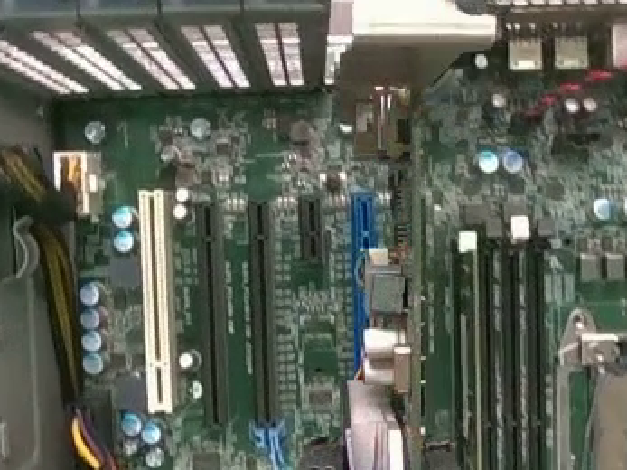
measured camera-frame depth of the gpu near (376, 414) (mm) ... 146
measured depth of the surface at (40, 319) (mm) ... 268
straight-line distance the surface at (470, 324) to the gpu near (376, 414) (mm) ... 146
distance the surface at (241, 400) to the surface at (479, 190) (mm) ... 128
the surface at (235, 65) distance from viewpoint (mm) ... 241
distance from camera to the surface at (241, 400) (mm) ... 287
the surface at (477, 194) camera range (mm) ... 286
